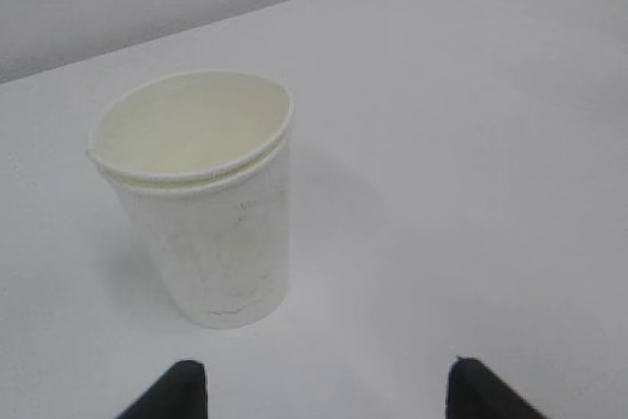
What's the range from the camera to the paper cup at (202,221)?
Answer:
approximately 20.6 centimetres
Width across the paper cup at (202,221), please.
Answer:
approximately 6.4 centimetres
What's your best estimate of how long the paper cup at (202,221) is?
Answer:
approximately 10.2 centimetres
